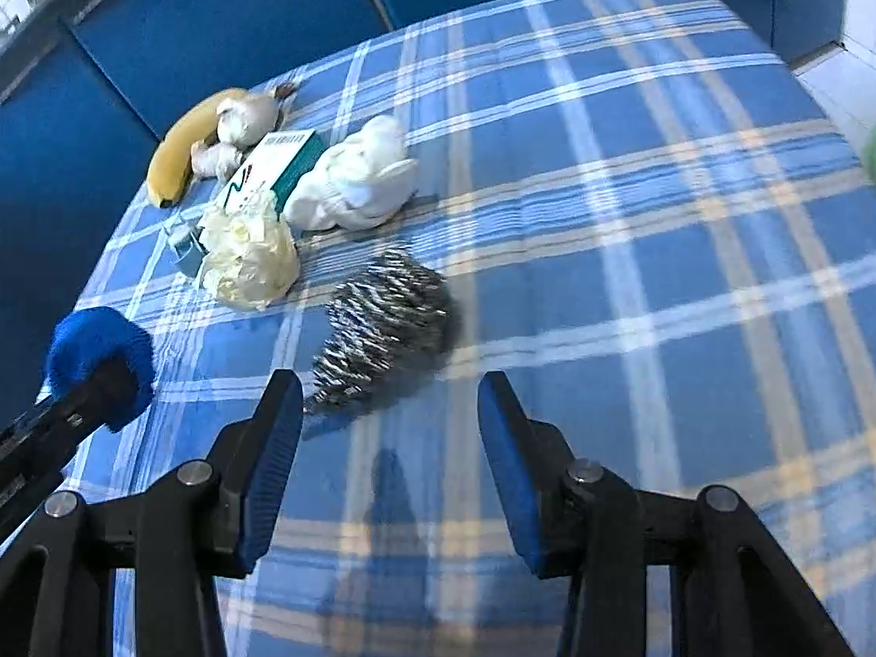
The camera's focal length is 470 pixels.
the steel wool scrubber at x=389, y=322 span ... 6.0 cm
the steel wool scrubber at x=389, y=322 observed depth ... 16.9 cm
